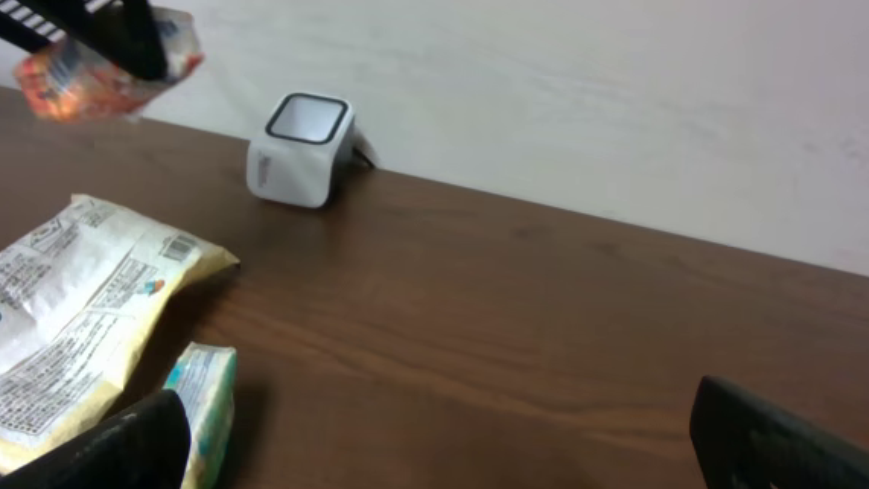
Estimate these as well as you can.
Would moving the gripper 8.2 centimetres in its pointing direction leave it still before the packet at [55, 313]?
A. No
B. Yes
B.
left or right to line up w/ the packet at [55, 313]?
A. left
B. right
A.
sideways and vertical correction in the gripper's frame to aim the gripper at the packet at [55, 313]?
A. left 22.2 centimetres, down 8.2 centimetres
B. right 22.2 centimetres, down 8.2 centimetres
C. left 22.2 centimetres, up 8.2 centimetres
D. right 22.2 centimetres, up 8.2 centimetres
A.
